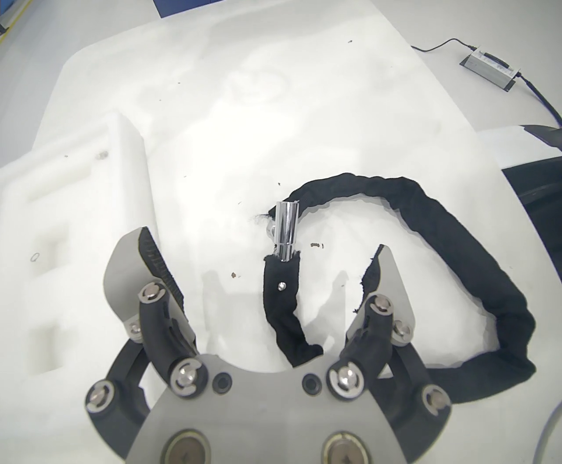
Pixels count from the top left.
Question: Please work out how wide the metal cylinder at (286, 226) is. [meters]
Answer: 0.018 m.

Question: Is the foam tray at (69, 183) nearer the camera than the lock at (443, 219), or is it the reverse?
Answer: The lock.

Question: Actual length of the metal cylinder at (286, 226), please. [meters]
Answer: 0.048 m.

